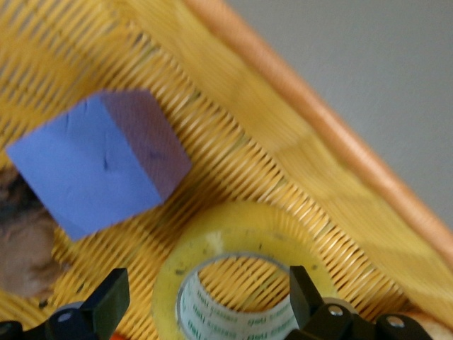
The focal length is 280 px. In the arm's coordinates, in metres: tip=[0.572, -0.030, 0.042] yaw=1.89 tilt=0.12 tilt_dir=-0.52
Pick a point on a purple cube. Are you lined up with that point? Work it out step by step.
Purple cube: pixel (93, 166)
Where the gripper would land: (216, 246)
Offset right in the image ≈ -0.051 m
Offset up in the image ≈ 0.068 m
Image right, in the arm's axes = (cos(yaw), sin(yaw)) = (cos(1.89), sin(1.89)) = (-0.314, 0.949)
Image up, in the arm's axes = (-sin(yaw), cos(yaw)) = (-0.949, -0.314)
Move = offset right · image right + offset up · image up = -0.051 · (-0.314, 0.949) + 0.068 · (-0.949, -0.314) = (-0.049, -0.070) m
Target = tip + move = (0.572, -0.030) + (-0.049, -0.070) = (0.523, -0.100) m
Distance to move = √((-0.049)² + (-0.070)²) = 0.085 m
Lined up (within 0.02 m)? 0.085 ≥ 0.02, so no
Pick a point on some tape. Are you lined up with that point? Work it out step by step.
Tape: pixel (241, 277)
Where the gripper would land: (216, 246)
Offset right in the image ≈ 0.017 m
Offset up in the image ≈ -0.028 m
Image right, in the arm's axes = (cos(yaw), sin(yaw)) = (cos(1.89), sin(1.89)) = (-0.314, 0.949)
Image up, in the arm's axes = (-sin(yaw), cos(yaw)) = (-0.949, -0.314)
Move = offset right · image right + offset up · image up = 0.017 · (-0.314, 0.949) + (-0.028) · (-0.949, -0.314) = (0.021, 0.025) m
Target = tip + move = (0.572, -0.030) + (0.021, 0.025) = (0.593, -0.005) m
Distance to move = √(0.021² + 0.025²) = 0.033 m
Lined up (within 0.02 m)? 0.033 ≥ 0.02, so no
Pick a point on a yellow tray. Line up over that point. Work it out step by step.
Yellow tray: pixel (298, 149)
Where the gripper would land: (216, 246)
Offset right in the image ≈ 0.048 m
Offset up in the image ≈ 0.073 m
Image right, in the arm's axes = (cos(yaw), sin(yaw)) = (cos(1.89), sin(1.89)) = (-0.314, 0.949)
Image up, in the arm's axes = (-sin(yaw), cos(yaw)) = (-0.949, -0.314)
Move = offset right · image right + offset up · image up = 0.048 · (-0.314, 0.949) + 0.073 · (-0.949, -0.314) = (-0.084, 0.023) m
Target = tip + move = (0.572, -0.030) + (-0.084, 0.023) = (0.488, -0.007) m
Distance to move = √((-0.084)² + 0.023²) = 0.087 m
Lined up already (within 0.02 m)? 0.087 ≥ 0.02, so no
